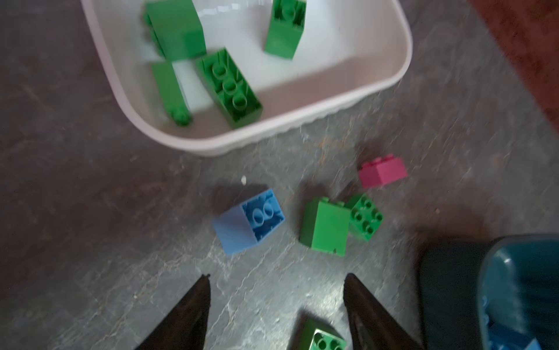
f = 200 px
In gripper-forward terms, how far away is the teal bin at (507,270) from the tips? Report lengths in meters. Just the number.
0.098

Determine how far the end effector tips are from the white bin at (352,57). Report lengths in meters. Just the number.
0.247

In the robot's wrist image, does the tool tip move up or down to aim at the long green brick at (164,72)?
up

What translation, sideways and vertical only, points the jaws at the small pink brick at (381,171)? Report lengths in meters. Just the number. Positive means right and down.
[+0.104, -0.003]

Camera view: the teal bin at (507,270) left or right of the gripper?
right

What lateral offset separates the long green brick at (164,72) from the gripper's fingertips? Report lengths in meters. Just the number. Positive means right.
-0.089

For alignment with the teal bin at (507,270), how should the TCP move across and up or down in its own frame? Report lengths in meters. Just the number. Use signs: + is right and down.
[+0.280, +0.116]

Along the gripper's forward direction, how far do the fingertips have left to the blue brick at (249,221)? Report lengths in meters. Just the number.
0.065

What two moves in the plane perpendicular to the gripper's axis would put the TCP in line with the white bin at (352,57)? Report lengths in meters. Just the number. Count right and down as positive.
[+0.094, -0.098]

